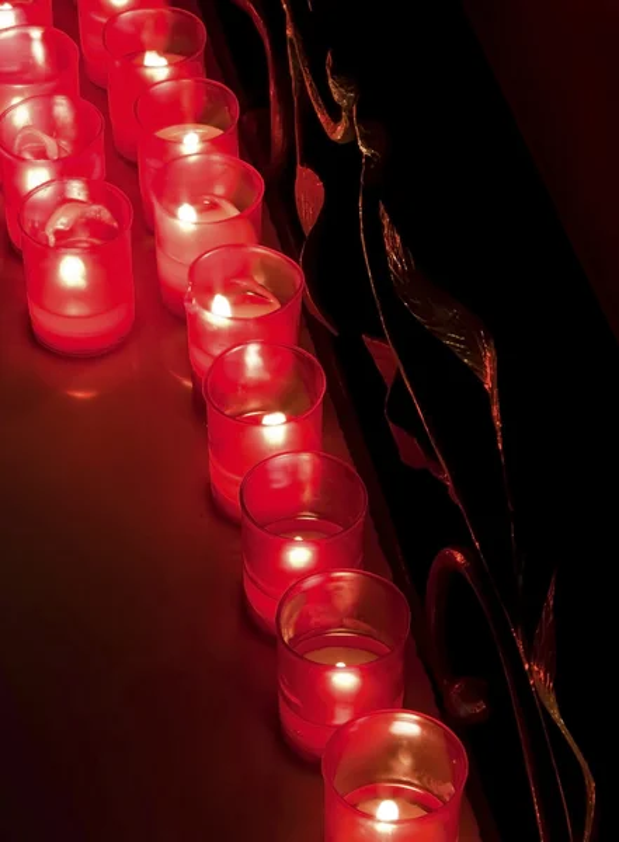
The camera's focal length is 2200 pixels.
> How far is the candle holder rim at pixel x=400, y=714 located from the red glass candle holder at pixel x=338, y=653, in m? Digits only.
0.070
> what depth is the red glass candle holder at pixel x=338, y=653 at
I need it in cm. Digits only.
89.0
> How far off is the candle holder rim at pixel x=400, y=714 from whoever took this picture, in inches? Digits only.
32.5
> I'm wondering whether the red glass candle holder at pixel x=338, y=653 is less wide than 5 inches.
Yep.
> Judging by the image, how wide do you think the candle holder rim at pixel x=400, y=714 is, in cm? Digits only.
5.4
